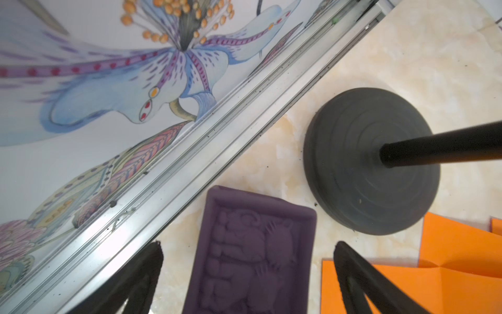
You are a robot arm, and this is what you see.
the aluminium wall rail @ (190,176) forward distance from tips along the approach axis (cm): 8.8
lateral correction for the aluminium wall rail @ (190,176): left
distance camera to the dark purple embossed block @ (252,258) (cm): 7.7
